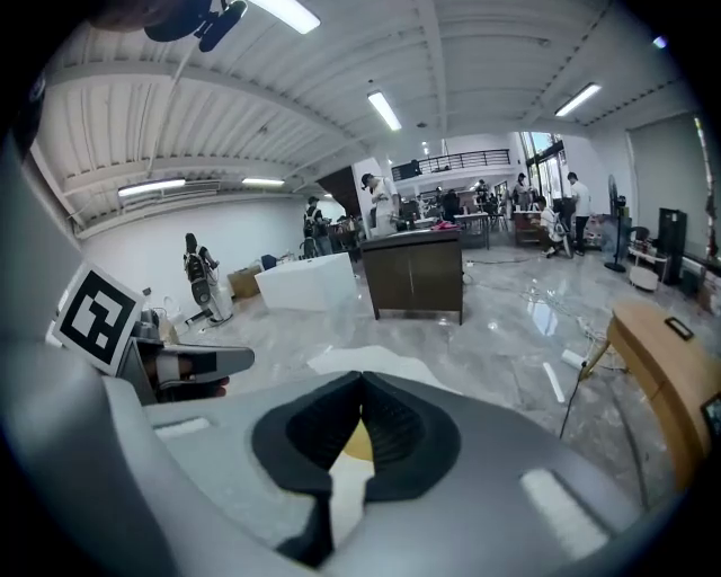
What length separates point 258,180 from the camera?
293.7 cm

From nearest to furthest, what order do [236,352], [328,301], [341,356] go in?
[236,352]
[341,356]
[328,301]

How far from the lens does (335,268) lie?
2.104 meters

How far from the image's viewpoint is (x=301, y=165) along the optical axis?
11.447 feet

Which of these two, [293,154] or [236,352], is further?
[293,154]

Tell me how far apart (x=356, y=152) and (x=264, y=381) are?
184.22 inches

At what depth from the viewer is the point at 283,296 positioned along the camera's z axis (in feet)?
7.459

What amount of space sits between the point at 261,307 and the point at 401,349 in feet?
8.301

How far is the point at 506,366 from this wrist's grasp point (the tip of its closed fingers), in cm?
114.4

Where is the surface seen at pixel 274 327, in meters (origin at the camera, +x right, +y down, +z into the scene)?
(-1.061, 0.464, 1.881)

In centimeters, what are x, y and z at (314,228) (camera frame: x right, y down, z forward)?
(-91.8, -119.2, 311.5)

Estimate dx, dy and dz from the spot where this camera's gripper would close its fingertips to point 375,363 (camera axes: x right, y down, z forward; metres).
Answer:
(0.071, 0.294, 0.639)

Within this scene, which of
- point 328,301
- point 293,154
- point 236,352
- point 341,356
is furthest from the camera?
point 293,154

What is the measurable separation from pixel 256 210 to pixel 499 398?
5.671 metres

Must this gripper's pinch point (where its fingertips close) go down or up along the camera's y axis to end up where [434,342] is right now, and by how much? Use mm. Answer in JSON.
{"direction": "down", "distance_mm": 329}

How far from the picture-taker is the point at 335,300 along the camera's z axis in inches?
82.67

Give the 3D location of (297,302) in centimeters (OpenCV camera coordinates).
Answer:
(-85.5, 18.0, 216.6)

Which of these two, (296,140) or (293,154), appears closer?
(296,140)

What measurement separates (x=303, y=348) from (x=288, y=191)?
195.44 inches

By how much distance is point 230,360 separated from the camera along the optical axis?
130 mm

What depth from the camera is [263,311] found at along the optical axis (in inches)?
96.53

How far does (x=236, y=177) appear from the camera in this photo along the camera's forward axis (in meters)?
2.713

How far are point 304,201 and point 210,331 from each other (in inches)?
196.20

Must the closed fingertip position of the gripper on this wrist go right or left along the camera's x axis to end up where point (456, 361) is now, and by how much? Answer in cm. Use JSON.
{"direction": "right", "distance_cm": 59.8}

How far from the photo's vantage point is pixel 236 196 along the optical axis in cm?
320.9

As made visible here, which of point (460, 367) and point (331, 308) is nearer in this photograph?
point (460, 367)

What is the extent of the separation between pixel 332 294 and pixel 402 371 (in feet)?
4.878
